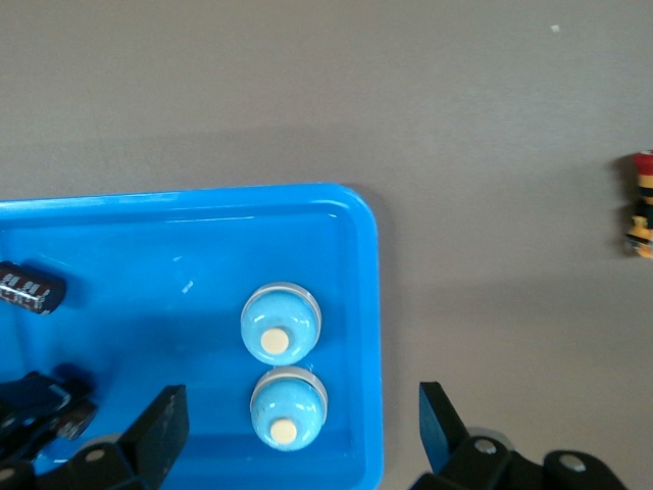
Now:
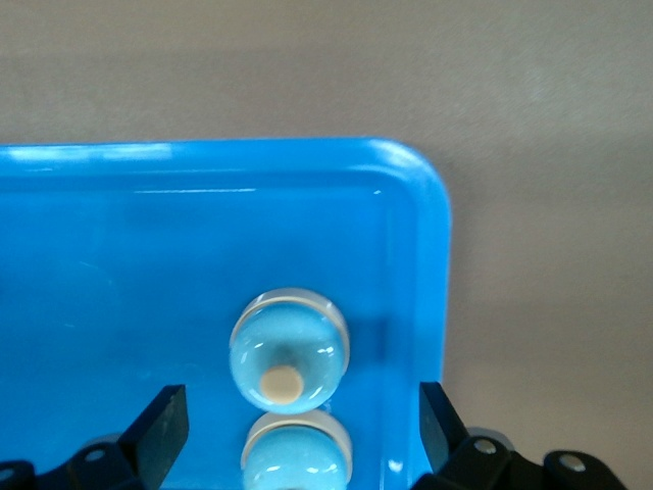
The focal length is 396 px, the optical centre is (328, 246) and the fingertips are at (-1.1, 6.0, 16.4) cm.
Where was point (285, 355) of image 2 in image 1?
[277, 323]
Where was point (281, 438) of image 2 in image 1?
[277, 385]
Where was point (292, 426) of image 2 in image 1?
[284, 378]
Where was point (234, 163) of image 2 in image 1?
[241, 201]
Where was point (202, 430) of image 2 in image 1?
[221, 386]
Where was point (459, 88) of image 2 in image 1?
[382, 148]
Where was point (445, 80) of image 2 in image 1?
[373, 144]
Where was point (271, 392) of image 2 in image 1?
[268, 346]
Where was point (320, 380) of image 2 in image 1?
[300, 341]
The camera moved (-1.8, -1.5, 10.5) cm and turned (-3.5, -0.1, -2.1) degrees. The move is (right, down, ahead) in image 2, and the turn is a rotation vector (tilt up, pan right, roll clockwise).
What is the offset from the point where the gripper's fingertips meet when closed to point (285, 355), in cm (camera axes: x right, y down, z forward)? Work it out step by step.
Same point in image 1: (277, 323)
Lens distortion: small
Corrected for the turn = (277, 323) rotated by (3.5, 0.1, 2.1) degrees = (276, 296)
Parallax in y = 296 - 355 = -59 px
Pixels from centre = 296 - 246 = 50 px
Depth = (focal length · move down - pixels from centre · move ahead) / parallax = (396 · (-1.5) - 50 · 10.5) / (-59) = (-594 - 525) / (-59) = -1119 / (-59) = 19.0 cm
Right of the camera = (x - centre x) · depth / focal length = (285 - 328) · 19.0 / 396 = -2.1 cm
Down from the camera = (y - centre y) · depth / focal length = (355 - 246) · 19.0 / 396 = 5.2 cm
From the fingertips = (right, down, depth) - fingertips = (-2.1, 5.2, 19.0) - (-1.1, 6.0, 16.4) = (-1.0, -0.8, 2.6) cm
Between the fingers? no
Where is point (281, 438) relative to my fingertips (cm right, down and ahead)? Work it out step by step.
Same point in image 1: (277, 385)
Lens distortion: small
Corrected for the turn = (277, 385) rotated by (3.5, 0.1, 2.1) degrees = (274, 356)
Parallax in y = 356 - 438 = -82 px
Pixels from centre = 356 - 246 = 110 px
Depth = (focal length · move down - pixels from centre · move ahead) / parallax = (396 · (-1.5) - 110 · 10.5) / (-82) = (-594 - 1155) / (-82) = -1749 / (-82) = 21.3 cm
Right of the camera = (x - centre x) · depth / focal length = (281 - 328) · 21.3 / 396 = -2.5 cm
Down from the camera = (y - centre y) · depth / focal length = (438 - 246) · 21.3 / 396 = 10.3 cm
From the fingertips = (right, down, depth) - fingertips = (-2.5, 10.3, 21.3) - (-1.1, 6.0, 16.4) = (-1.4, 4.3, 4.9) cm
Between the fingers? no
